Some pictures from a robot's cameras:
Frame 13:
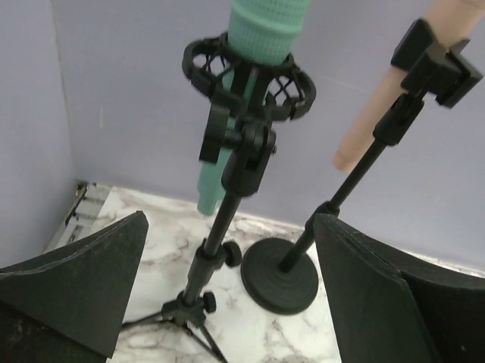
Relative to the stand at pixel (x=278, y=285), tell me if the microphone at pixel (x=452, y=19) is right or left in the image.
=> right
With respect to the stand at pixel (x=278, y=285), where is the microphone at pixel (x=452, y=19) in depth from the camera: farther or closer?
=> closer
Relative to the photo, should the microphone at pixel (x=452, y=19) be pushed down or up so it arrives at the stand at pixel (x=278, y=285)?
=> down
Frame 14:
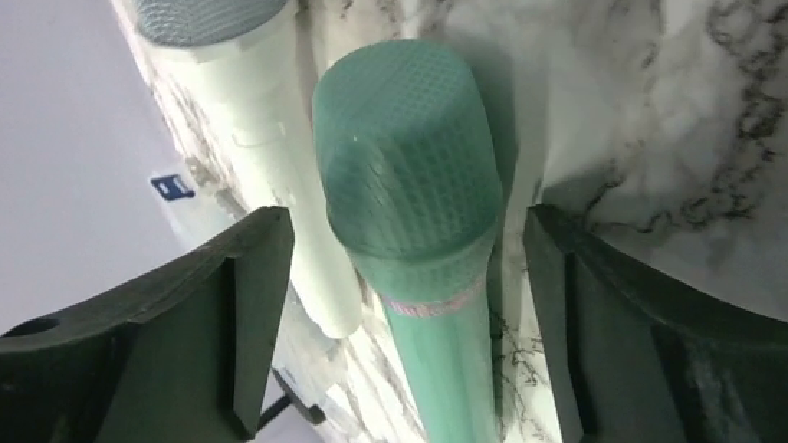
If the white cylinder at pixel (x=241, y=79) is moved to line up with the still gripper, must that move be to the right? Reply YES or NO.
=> YES
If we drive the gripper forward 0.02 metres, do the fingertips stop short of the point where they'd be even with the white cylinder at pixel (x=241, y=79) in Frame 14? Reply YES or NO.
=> YES
